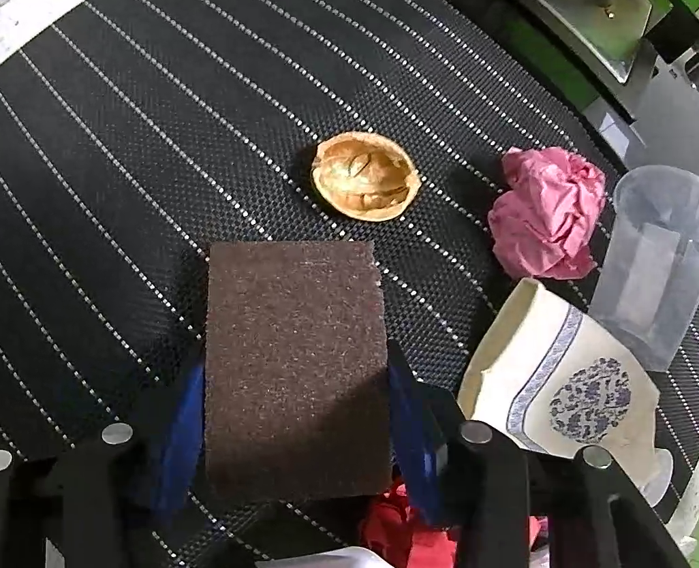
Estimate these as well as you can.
estimated depth of the surface at (7, 107):
12.1 cm
the brown rectangular scouring sponge located at (296, 368) range from camera:
10.5 cm
which nearer the surface at (563, 71) or the black striped worktop mat located at (129, 142):
The black striped worktop mat located at (129, 142)
farther from camera (the surface at (325, 438) vs the surface at (45, 187)):
The surface at (45, 187)
the surface at (108, 355) depth:
12.0 cm
measured depth of the surface at (316, 239):
14.3 cm
